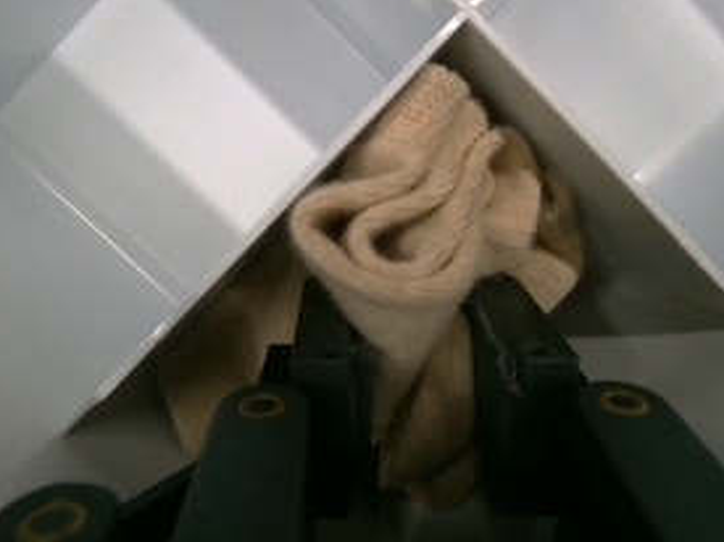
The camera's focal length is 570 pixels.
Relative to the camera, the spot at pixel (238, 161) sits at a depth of 13 centimetres.
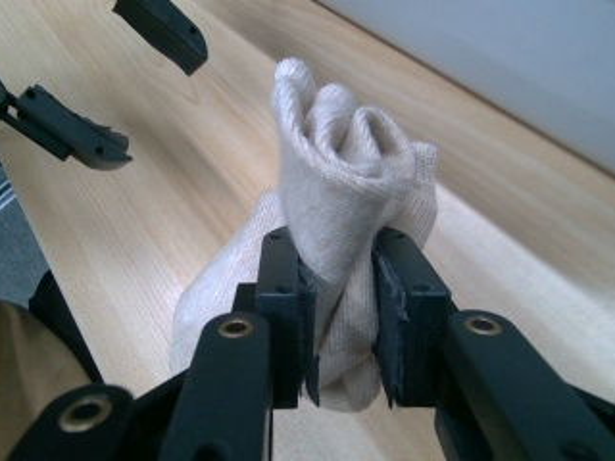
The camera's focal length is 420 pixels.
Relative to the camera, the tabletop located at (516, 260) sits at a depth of 17 centimetres.
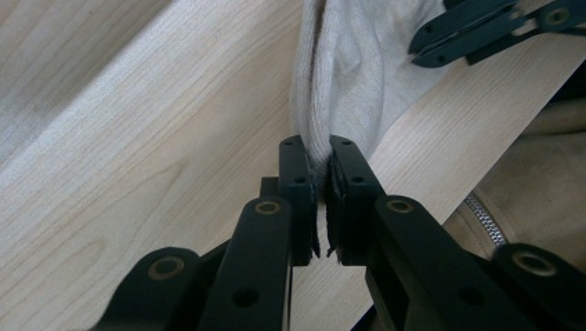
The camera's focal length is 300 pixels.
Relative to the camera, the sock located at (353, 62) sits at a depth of 12 centimetres.
